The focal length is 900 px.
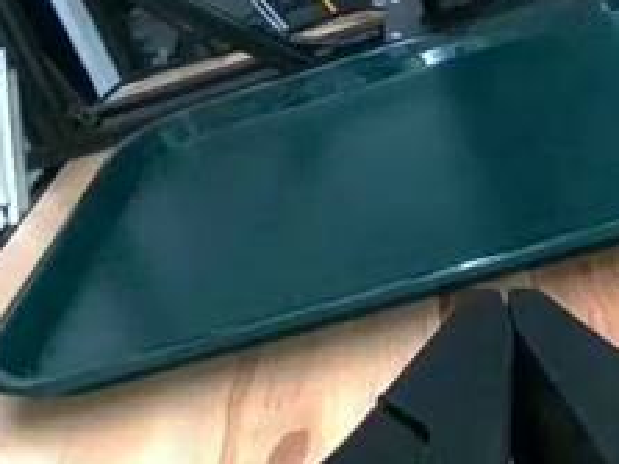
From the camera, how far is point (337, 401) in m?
0.382

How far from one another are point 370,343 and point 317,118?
0.979 feet

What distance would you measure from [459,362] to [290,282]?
0.400m

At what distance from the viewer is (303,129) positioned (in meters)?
0.660

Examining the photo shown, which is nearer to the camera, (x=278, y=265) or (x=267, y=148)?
(x=278, y=265)

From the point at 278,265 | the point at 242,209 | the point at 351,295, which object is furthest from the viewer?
the point at 242,209

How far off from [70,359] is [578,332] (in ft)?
1.424

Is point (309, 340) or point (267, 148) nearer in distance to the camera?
point (309, 340)

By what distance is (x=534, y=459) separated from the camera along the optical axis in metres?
0.086

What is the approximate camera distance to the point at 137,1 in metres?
0.737

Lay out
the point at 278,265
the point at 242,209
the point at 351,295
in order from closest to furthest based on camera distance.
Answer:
1. the point at 351,295
2. the point at 278,265
3. the point at 242,209

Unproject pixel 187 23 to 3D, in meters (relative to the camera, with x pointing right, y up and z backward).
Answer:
(-0.097, 0.170, -0.740)

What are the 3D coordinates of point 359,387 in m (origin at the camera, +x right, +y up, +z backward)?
(0.023, -0.065, -0.386)

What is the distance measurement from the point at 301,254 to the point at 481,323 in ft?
1.338

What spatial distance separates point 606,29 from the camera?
24.43 inches

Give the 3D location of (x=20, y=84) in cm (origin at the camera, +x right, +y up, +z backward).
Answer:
(-23.5, 12.3, -77.1)

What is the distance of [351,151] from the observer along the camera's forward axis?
594 mm

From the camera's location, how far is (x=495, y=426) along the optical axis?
70 mm

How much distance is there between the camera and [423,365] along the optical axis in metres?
0.081

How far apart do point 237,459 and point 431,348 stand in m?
0.303

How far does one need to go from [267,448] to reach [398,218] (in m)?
0.167

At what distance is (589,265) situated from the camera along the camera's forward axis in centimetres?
39.6

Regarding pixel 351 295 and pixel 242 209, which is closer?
pixel 351 295
